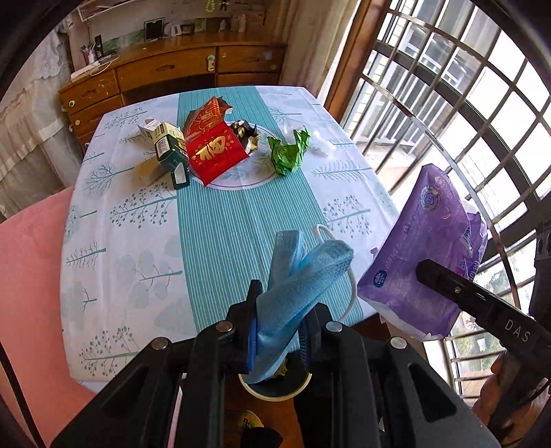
### Point column 163, row 311: how much farther than the crumpled blue face mask seen at column 303, row 276?
(1) 3.6 cm
(2) 14.3 cm
(3) 7.1 cm
(4) 1.8 cm
(2)

### depth from camera for point column 271, row 339
(1) 2.9 cm
(2) 8.4 cm
(3) 5.0 cm
(2)

### Distance of the crumpled green wrapper seen at column 288, row 152 from the lens?
(1) 35.2 cm
(2) 59.8 cm
(3) 20.7 cm
(1)

### What is the depth value of the green box seen at column 170, row 148?
(1) 54.6 cm
(2) 11.9 cm
(3) 25.5 cm
(3)

### Camera-wise, the dark foil wrapper seen at column 246, row 133 or the wooden dresser seen at column 172, row 72, which is closer?
(1) the dark foil wrapper
(2) the wooden dresser
(1)

### What depth would a depth sensor at the camera report for the purple wrapper seen at column 424, row 248?
(1) 13.1 cm
(2) 6.7 cm
(3) 25.7 cm
(4) 50.5 cm
(1)

